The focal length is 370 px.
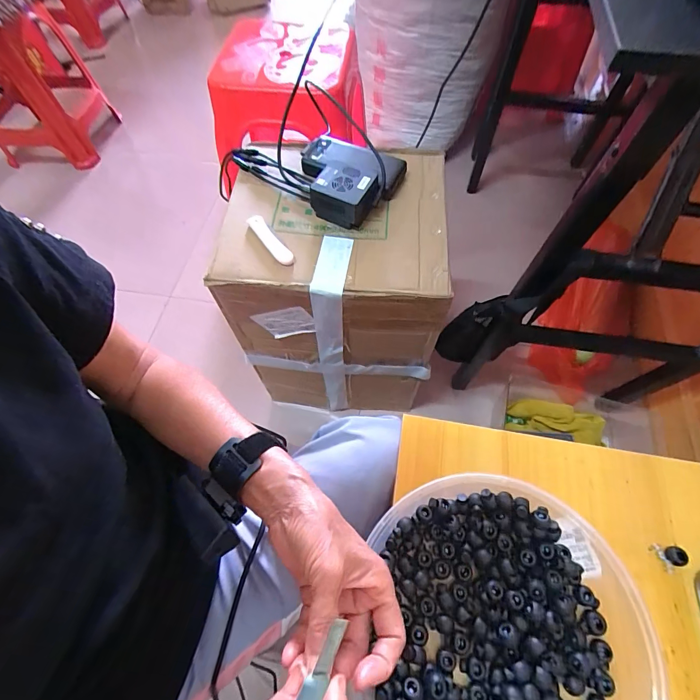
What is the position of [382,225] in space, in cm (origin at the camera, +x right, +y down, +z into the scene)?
(4.8, -18.4, 54.8)

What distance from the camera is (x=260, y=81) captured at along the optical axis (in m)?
0.720

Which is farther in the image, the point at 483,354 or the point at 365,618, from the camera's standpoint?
the point at 483,354

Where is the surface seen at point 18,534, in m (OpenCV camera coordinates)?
(-0.164, 0.092, 0.185)

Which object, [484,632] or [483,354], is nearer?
[484,632]

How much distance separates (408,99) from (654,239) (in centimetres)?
90.3

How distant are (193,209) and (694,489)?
147.5 centimetres

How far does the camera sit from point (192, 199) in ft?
4.411

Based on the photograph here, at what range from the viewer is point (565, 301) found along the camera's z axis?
1.007 metres

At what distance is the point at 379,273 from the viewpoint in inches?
19.49

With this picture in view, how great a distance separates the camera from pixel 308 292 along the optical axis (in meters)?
0.494

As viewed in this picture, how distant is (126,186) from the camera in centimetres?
139.9

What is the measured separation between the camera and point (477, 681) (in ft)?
0.946

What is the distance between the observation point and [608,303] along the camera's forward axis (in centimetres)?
96.5

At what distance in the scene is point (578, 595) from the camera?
313 millimetres

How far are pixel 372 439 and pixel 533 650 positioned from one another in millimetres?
211

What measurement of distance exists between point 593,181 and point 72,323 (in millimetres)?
492

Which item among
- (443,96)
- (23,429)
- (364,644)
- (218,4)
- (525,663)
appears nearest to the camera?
(23,429)

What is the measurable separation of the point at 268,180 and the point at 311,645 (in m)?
0.565

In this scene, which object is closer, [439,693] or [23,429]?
[23,429]

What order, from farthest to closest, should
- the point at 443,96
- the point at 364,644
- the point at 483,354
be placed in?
1. the point at 443,96
2. the point at 483,354
3. the point at 364,644

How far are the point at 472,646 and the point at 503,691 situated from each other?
31 mm

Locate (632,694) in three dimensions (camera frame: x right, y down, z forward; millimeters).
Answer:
(220, 269, 291)
